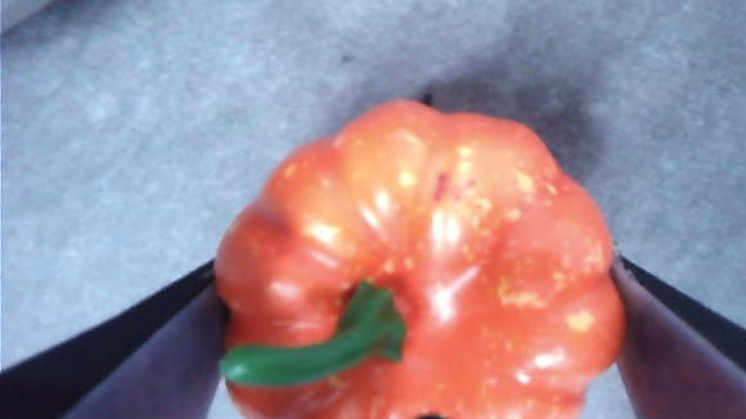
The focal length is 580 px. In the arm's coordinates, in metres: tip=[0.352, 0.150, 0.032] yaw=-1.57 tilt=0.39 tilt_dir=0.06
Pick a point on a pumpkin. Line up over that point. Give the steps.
Pumpkin: at (425, 248)
Where the gripper would land: (421, 266)
Gap right in the image ≈ 0.001 m
Gap up in the image ≈ 0.009 m
Image right, in the arm's axes = (cos(yaw), sin(yaw)) = (cos(-1.57), sin(-1.57)) = (0.001, -1.000)
Image up, in the arm's axes = (-sin(yaw), cos(yaw)) = (1.000, 0.001)
Move = gap right × image right + gap up × image up = 0.001 × (0.001, -1.000) + 0.009 × (1.000, 0.001) = (0.009, -0.001) m
New position = tip + move = (0.352, 0.150) + (0.009, -0.001) = (0.361, 0.149) m
Length of the move = √(0.009² + (-0.001)²) = 0.009 m
Lined up already (within 0.02 m)? 0.009 < 0.02, so yes
